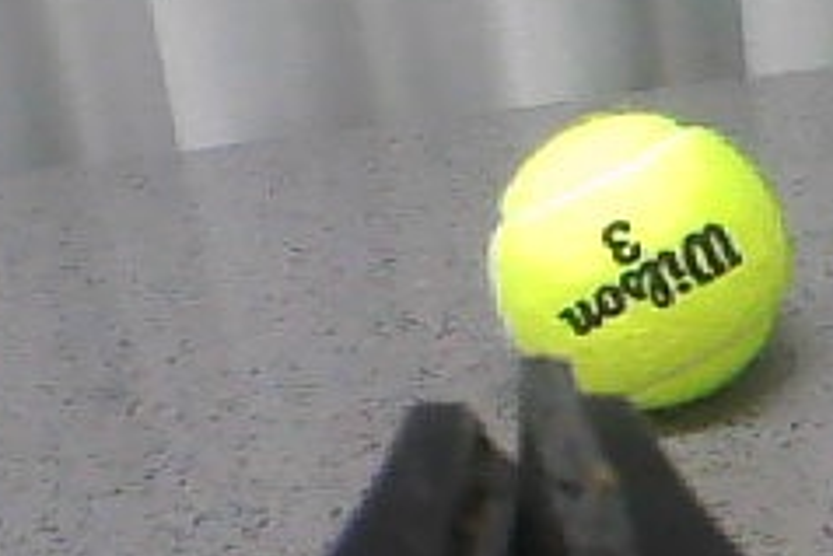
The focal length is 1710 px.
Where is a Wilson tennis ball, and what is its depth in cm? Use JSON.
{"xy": [642, 253], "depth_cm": 36.4}
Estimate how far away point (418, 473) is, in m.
0.105
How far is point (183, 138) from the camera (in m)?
0.679
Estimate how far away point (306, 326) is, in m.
0.481
